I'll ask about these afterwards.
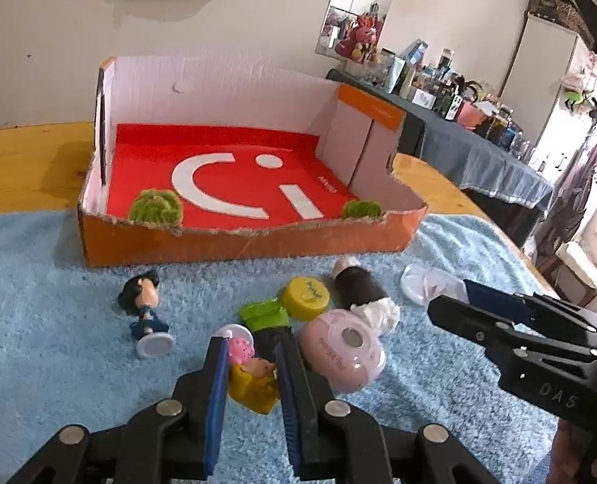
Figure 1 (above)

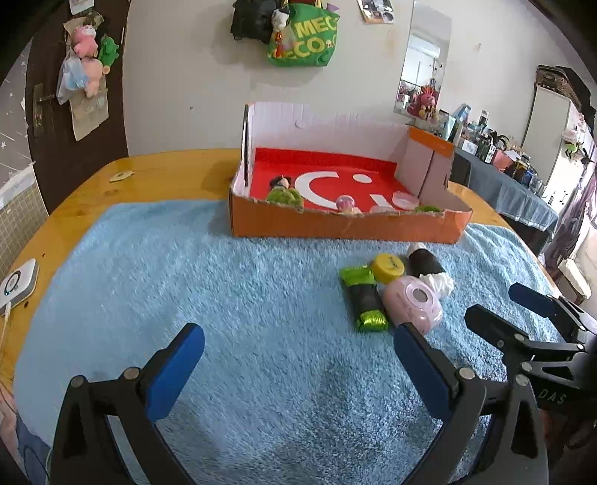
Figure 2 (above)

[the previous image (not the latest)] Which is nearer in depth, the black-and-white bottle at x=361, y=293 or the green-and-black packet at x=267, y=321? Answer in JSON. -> {"result": "green-and-black packet"}
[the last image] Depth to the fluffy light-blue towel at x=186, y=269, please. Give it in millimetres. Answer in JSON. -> {"result_mm": 176}
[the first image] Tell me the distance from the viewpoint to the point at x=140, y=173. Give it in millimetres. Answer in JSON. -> {"result_mm": 285}
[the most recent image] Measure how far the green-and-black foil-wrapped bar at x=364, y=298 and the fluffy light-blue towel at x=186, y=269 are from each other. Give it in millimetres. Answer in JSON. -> {"result_mm": 145}
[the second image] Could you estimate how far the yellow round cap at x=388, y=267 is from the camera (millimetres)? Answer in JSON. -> {"result_mm": 189}
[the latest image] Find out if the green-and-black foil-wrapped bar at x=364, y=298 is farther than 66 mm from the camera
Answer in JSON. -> {"result": true}
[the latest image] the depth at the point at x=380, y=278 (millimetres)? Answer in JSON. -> {"result_mm": 188}
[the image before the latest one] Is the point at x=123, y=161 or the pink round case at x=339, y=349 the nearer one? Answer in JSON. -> {"result": "pink round case at x=339, y=349"}
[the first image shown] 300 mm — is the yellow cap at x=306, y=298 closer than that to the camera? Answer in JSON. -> {"result": true}
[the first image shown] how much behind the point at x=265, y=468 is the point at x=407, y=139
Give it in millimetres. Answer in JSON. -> {"result_mm": 805}
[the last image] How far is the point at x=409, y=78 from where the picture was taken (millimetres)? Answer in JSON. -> {"result_mm": 1007}
